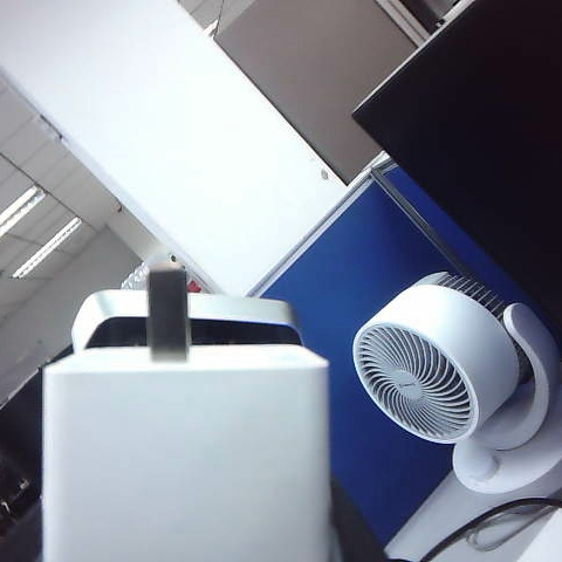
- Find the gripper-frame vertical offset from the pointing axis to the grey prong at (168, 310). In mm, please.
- 31 millimetres up
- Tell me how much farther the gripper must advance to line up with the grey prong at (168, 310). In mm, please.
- Roughly 11 millimetres
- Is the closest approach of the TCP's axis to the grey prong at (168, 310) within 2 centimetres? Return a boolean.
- False
